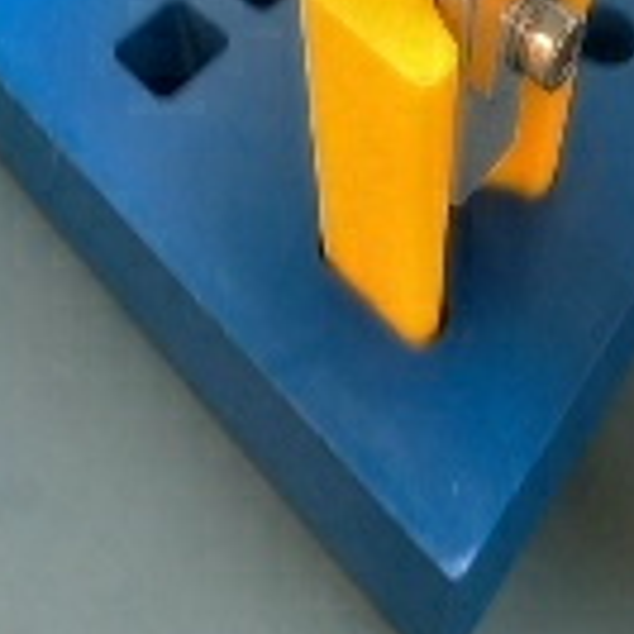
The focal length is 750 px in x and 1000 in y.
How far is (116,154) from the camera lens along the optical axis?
17.5 centimetres

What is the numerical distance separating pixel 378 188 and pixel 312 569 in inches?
3.21

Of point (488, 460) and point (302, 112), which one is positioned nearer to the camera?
point (488, 460)

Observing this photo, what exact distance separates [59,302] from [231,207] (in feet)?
0.26

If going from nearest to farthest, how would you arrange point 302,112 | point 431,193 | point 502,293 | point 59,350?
point 431,193
point 502,293
point 302,112
point 59,350

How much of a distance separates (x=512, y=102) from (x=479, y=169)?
0.036 ft

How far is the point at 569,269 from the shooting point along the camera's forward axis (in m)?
0.15

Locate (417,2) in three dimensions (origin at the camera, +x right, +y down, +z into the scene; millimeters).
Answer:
(15, -36, 112)

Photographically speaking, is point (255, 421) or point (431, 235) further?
point (255, 421)

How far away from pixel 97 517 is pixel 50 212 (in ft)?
0.24

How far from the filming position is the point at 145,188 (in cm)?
17.0

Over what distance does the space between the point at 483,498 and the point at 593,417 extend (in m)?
0.06

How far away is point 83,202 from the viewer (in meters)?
0.19

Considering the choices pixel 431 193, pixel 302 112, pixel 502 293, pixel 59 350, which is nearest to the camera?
pixel 431 193

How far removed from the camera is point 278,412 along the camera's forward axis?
15.2cm

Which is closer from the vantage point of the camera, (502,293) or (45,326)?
(502,293)

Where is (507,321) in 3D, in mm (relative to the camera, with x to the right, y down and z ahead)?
(39, 1, 148)

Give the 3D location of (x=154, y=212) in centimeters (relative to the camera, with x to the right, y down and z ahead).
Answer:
(-3.5, -1.7, 16.7)

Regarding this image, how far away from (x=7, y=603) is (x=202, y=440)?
53mm

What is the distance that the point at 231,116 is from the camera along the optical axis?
0.583 feet

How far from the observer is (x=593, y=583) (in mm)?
173

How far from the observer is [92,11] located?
0.648 ft

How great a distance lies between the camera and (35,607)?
183 mm
